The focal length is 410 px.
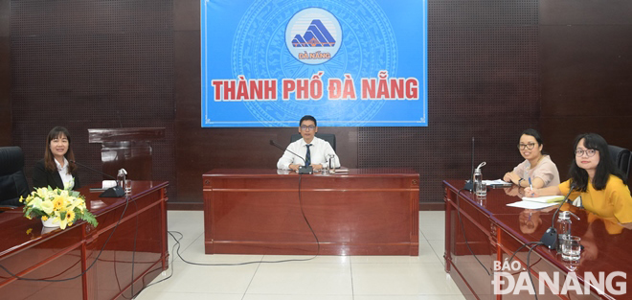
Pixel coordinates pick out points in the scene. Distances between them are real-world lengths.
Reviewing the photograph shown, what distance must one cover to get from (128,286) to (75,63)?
382 cm

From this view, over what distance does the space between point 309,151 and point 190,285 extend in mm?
1684

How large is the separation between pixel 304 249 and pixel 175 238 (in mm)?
1456

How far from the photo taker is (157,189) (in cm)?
302

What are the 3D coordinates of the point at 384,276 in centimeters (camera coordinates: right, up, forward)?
(50, -93, 301)

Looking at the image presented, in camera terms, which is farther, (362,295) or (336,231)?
(336,231)

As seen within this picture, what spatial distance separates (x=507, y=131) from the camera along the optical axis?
5.06 m

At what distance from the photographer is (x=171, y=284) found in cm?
290

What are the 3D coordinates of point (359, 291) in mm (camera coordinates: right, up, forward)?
(292, -950, 2752)

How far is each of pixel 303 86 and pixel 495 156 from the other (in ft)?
8.31

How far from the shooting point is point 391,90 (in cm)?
498

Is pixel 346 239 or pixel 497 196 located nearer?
pixel 497 196

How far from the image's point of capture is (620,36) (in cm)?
492

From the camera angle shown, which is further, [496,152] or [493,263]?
[496,152]

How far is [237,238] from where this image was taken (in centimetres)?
346

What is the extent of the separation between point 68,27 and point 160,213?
11.7 feet

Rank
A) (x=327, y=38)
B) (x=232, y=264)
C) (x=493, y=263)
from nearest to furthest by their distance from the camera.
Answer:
1. (x=493, y=263)
2. (x=232, y=264)
3. (x=327, y=38)

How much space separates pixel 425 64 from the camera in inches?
196

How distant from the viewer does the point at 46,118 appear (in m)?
5.32

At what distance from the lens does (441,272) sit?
309 centimetres

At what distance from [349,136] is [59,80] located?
379 centimetres

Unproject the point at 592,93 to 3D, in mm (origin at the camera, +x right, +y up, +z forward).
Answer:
(3342, 683, 4965)

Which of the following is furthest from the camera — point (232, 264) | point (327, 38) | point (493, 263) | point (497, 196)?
point (327, 38)
